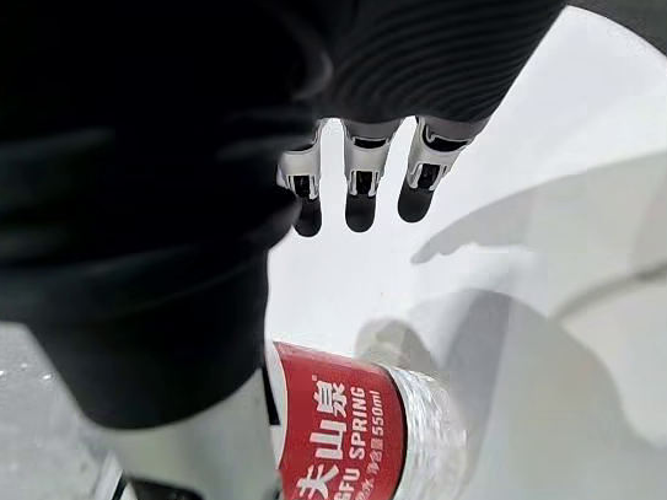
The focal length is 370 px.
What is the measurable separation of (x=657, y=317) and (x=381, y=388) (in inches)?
3.53

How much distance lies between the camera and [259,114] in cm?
5.1

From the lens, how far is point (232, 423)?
0.07 meters

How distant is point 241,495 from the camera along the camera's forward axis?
0.07m

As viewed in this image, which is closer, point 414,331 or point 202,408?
point 202,408

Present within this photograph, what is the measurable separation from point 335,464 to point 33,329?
10.5 centimetres

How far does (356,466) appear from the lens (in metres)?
0.13

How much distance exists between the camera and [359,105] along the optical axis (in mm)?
73

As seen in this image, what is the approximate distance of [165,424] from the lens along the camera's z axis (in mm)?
61

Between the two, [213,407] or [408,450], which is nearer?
[213,407]

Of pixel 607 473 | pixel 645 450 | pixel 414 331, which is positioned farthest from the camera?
pixel 414 331

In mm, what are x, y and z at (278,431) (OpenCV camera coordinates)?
(-17, 56, 116)

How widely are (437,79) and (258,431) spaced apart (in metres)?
0.07

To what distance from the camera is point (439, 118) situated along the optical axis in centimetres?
8.3

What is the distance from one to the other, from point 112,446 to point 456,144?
0.351 ft

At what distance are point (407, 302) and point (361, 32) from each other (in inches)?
7.25

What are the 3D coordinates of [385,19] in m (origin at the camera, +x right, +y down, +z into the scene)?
(0.007, -0.032, 0.052)

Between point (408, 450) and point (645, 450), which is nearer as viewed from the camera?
point (645, 450)

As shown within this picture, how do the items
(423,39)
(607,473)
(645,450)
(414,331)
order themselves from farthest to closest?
(414,331) > (607,473) > (645,450) > (423,39)

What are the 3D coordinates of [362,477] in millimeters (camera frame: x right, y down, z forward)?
(10, 80, 130)

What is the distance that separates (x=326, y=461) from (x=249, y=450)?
6.2cm

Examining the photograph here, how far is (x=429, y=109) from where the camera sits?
77mm

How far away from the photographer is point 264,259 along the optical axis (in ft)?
0.21
